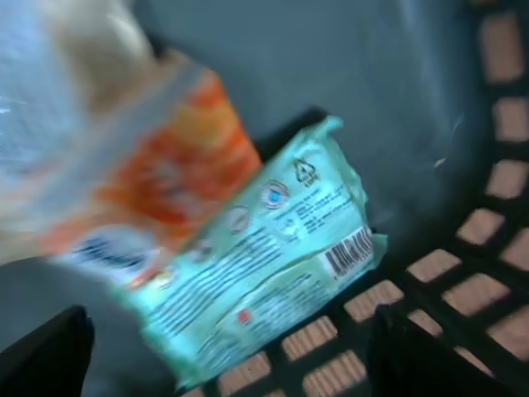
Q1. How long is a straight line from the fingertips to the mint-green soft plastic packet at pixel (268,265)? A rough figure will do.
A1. 6 centimeters

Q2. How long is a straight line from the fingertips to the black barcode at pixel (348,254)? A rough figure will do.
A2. 9 centimeters

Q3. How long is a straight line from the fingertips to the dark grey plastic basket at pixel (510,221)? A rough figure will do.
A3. 14 centimeters

